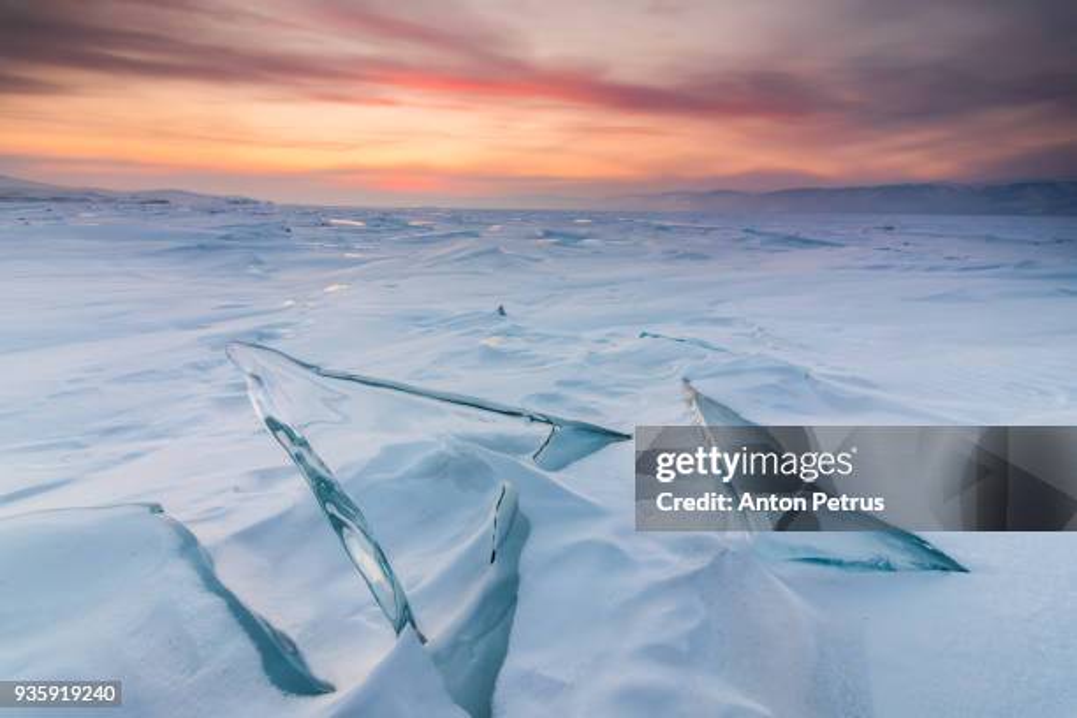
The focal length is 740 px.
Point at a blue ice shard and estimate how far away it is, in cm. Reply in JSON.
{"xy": [829, 528], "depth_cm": 186.5}
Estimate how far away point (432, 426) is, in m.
2.254
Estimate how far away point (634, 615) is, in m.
1.587
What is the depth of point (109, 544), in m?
1.667
